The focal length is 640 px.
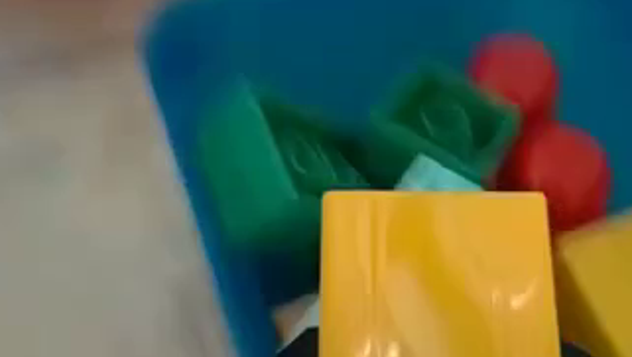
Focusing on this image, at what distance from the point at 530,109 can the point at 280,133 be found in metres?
0.07

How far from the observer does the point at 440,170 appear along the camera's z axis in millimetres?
151

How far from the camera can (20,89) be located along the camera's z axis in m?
0.22

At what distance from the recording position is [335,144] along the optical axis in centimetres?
15.9

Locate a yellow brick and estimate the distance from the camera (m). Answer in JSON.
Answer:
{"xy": [436, 328], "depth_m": 0.080}

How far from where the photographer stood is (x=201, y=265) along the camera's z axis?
0.632 feet

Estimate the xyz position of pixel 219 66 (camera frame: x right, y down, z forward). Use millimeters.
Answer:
(-23, -27, 163)

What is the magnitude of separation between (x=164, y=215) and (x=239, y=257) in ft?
0.22

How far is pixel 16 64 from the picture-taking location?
0.23 metres

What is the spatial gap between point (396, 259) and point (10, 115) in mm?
177

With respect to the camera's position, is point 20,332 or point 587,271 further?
point 20,332

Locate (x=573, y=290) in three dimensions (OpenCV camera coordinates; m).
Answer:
(0.057, 0.025, 0.136)

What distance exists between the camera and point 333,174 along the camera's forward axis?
0.15 metres

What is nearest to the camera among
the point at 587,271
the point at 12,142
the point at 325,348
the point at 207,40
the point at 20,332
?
the point at 325,348

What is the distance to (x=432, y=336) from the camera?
7.9cm

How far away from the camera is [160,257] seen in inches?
7.63

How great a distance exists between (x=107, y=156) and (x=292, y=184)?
94 millimetres

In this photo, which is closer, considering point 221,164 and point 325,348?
point 325,348
